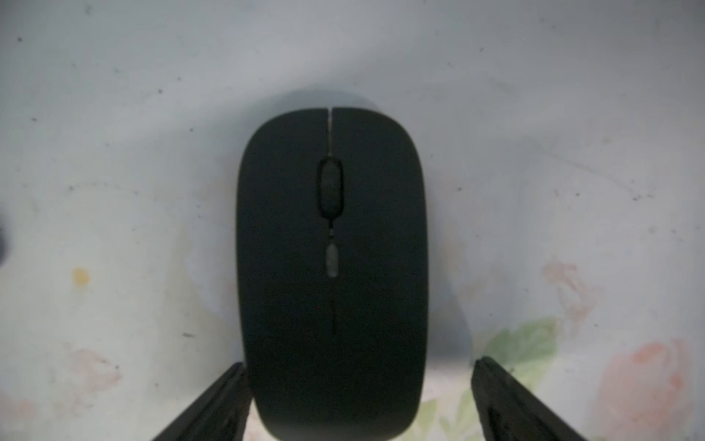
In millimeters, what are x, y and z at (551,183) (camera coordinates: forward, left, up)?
(88, -70, 15)

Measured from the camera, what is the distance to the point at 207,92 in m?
0.082

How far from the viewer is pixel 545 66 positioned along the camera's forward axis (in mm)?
83

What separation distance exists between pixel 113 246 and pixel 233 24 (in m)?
0.082

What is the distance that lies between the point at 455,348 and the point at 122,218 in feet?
0.423

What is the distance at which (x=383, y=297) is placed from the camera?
72mm

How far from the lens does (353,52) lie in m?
0.081

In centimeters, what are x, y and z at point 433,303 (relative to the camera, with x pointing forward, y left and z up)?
(9.3, -2.9, -2.6)

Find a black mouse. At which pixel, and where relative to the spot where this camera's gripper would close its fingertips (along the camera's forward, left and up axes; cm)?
[332, 248], offset (-2.5, 0.7, 4.5)

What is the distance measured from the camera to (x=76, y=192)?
8.5 cm

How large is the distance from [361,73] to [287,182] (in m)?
0.043

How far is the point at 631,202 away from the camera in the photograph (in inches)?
3.51

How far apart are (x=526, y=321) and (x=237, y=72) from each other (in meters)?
0.132

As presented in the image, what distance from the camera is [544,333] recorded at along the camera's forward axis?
9.6 centimetres

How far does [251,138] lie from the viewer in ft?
0.250

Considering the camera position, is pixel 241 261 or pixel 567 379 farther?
pixel 567 379
